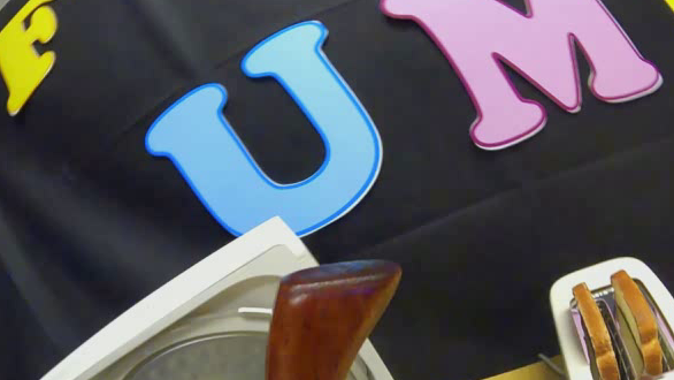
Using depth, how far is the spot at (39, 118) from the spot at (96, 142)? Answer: Just about 19.4 cm.
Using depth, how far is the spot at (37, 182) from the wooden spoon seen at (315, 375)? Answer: Just about 81.5 cm.
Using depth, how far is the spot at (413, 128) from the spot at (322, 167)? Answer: Just about 14.5 cm.
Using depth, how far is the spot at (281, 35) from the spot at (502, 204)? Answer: Just about 42.6 cm.
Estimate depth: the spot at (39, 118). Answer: Somewhere near 58.3 cm.
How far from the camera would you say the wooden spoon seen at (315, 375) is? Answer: Estimated at 8.0 cm.
